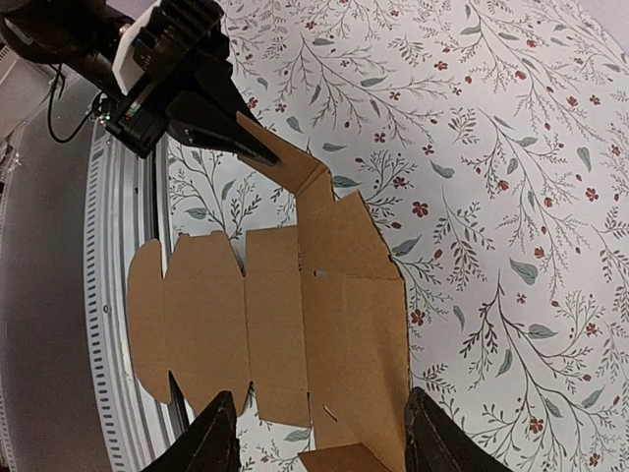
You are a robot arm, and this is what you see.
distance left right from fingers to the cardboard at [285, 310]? 29mm to the left.
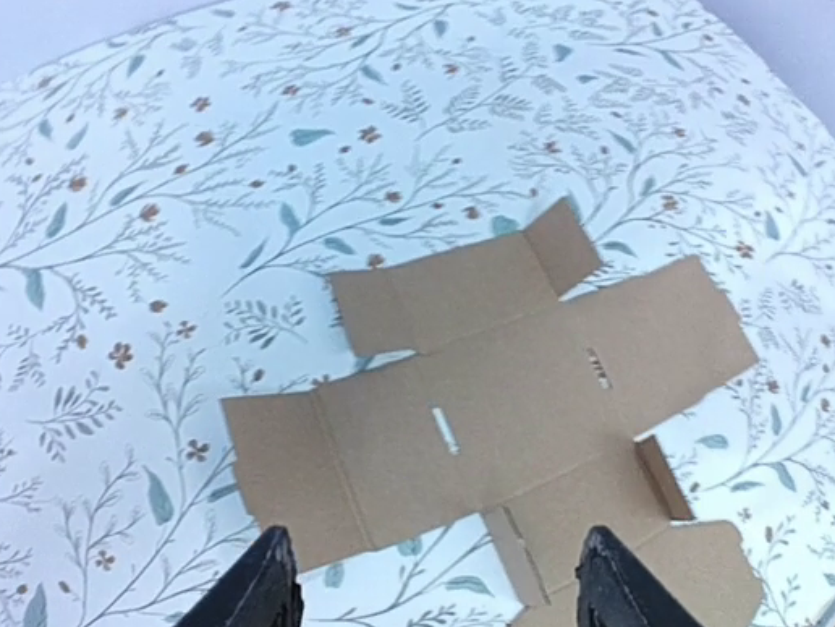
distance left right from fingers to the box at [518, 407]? 47mm to the right.
